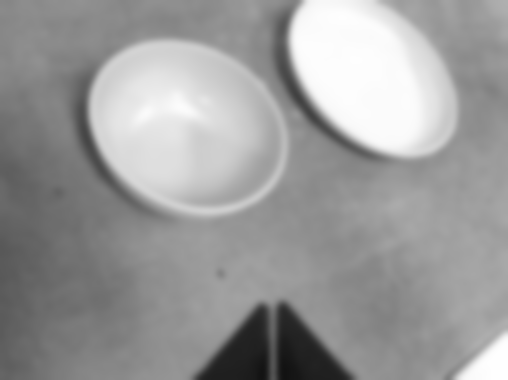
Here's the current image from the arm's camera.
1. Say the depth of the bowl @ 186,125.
The distance from the camera to the bowl @ 186,125 is 36.0 cm.
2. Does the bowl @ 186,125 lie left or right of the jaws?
The bowl @ 186,125 lies to the gripper's left.
